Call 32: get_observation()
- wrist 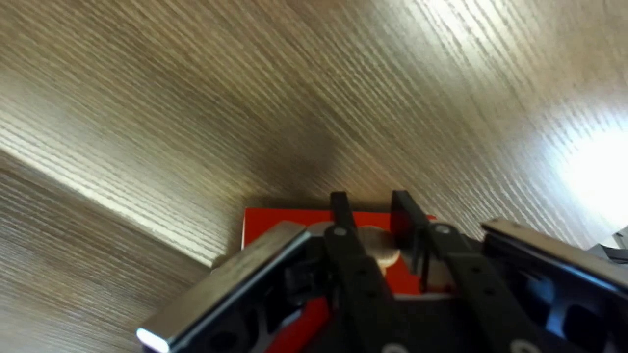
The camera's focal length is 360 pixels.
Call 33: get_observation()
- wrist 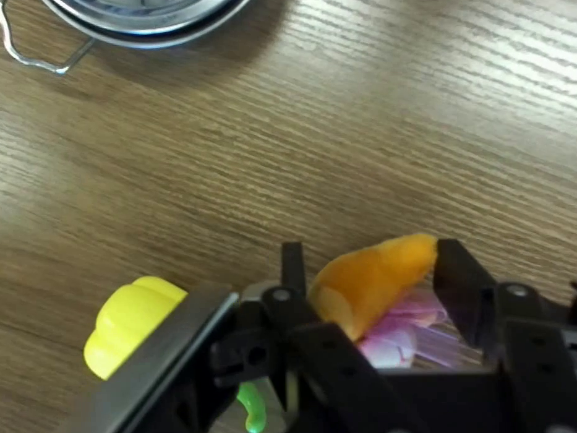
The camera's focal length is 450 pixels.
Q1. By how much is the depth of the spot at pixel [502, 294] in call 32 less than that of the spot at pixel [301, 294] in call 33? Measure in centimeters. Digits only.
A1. 3.4

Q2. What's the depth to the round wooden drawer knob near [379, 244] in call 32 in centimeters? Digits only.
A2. 16.7

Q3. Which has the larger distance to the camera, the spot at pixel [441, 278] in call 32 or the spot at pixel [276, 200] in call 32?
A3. spot at pixel [276, 200] in call 32

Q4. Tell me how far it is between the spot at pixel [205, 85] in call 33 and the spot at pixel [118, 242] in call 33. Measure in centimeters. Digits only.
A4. 8.3

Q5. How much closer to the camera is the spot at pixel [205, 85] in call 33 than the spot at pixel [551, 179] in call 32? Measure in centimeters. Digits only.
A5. 3.5

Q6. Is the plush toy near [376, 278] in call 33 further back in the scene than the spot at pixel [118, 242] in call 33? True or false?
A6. false

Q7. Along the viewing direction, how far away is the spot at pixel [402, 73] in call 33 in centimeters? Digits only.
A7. 18.9

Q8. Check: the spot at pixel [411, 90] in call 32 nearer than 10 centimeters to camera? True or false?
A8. false

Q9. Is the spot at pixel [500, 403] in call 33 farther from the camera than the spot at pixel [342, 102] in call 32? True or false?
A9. false

